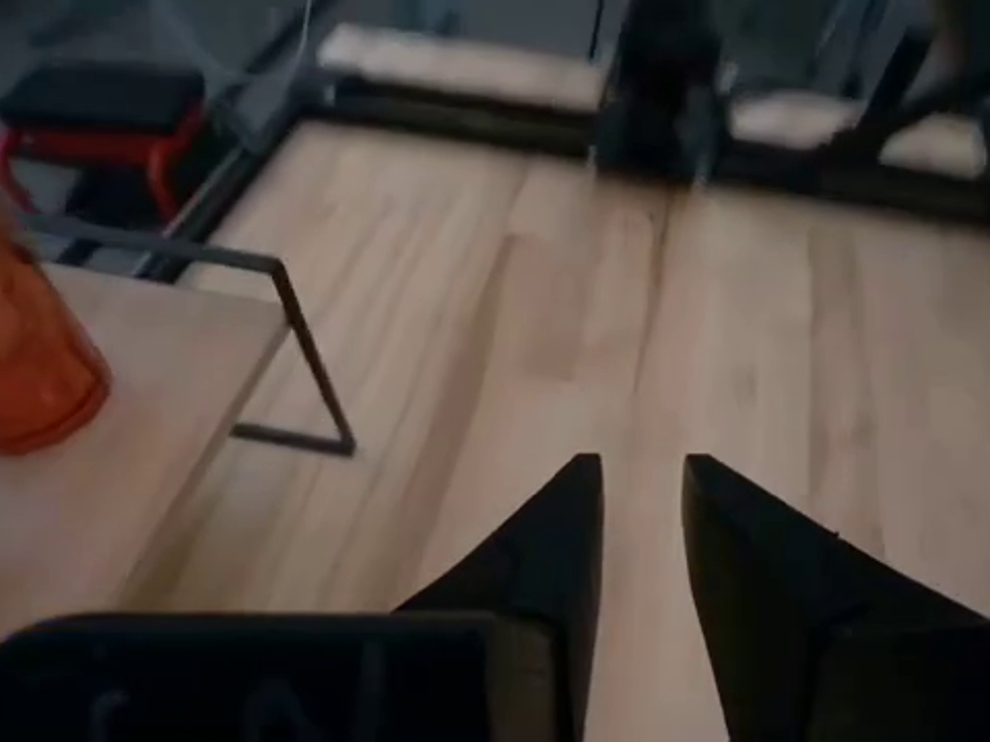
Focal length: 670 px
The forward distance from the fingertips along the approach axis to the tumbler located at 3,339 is 0.155 metres.
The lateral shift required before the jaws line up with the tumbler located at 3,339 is 0.245 metres left.
